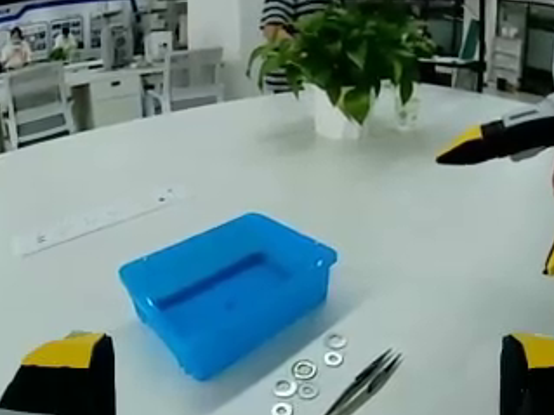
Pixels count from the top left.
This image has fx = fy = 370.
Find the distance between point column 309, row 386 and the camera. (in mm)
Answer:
About 257 millimetres.
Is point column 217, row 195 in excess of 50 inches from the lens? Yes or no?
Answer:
No
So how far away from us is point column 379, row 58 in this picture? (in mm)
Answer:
That's 664 millimetres.
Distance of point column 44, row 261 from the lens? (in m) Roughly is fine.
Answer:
I'd say 0.39 metres.
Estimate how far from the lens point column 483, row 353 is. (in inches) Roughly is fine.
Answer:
Roughly 10 inches.
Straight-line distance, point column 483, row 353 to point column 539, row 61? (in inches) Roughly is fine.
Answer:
The distance is about 245 inches.
